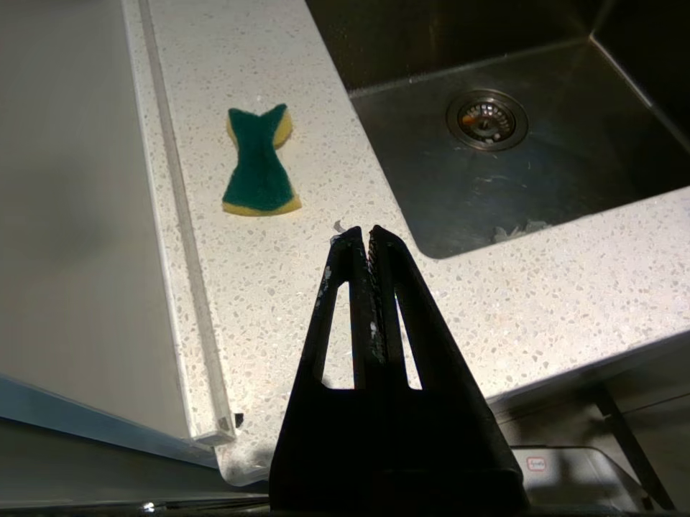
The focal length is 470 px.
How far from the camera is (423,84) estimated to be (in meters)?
0.715

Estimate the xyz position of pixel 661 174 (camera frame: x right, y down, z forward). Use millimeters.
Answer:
(417, -110, 630)

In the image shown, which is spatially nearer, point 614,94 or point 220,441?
point 220,441

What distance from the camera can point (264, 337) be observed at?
31.7 centimetres

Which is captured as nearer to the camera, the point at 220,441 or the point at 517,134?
the point at 220,441

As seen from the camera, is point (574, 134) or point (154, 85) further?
point (574, 134)

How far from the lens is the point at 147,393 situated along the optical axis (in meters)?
0.230

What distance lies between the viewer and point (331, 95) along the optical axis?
1.353ft

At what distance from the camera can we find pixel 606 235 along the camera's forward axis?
1.218ft

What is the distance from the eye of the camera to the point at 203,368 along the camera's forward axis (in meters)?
0.287

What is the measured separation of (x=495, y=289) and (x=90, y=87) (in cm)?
29.8

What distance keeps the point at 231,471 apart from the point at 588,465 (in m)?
0.729

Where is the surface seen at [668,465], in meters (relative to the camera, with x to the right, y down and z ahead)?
(0.579, 0.372, 0.847)

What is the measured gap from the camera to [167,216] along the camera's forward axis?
31.3cm

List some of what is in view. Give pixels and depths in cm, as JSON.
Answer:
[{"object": "green sponge", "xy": [259, 162], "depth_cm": 37.6}]

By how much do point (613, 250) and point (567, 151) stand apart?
0.345 metres

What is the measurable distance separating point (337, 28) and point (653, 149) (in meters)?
0.458

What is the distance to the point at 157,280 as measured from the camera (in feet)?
0.934
